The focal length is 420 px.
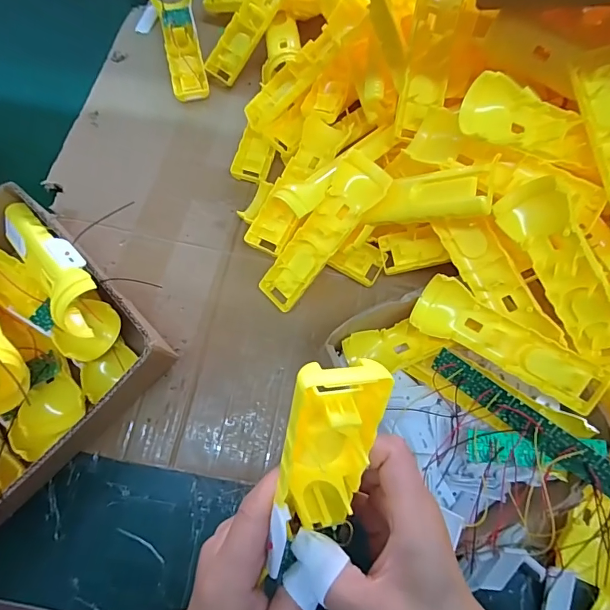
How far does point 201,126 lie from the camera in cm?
51.5

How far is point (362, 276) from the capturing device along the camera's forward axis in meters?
0.443

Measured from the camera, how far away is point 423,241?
0.428 m

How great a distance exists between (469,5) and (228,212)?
0.991 feet

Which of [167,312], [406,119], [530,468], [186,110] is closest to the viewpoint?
[530,468]

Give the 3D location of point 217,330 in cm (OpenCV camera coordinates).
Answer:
(-9.0, 2.7, 42.8)

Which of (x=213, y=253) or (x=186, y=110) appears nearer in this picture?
(x=213, y=253)

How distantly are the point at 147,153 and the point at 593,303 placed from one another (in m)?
0.487

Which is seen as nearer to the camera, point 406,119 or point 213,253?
point 406,119

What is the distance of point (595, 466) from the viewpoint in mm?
316

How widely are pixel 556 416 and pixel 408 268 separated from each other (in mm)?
185

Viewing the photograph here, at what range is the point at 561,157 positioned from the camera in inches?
13.22

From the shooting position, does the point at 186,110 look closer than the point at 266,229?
No

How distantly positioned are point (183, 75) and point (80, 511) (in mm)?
493

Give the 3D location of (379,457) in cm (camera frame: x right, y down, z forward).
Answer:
(3.9, 7.9, 21.6)

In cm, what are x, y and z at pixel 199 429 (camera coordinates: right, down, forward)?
(-10.2, 12.0, 39.8)

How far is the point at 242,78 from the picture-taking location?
1.736 feet

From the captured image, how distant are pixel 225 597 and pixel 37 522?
270mm

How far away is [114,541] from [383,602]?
28.3cm

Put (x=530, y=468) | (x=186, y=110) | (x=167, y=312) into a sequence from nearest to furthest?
1. (x=530, y=468)
2. (x=167, y=312)
3. (x=186, y=110)

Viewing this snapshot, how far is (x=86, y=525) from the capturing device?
37.6 cm

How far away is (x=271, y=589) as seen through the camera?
0.221m

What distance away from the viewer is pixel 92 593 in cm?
35.7
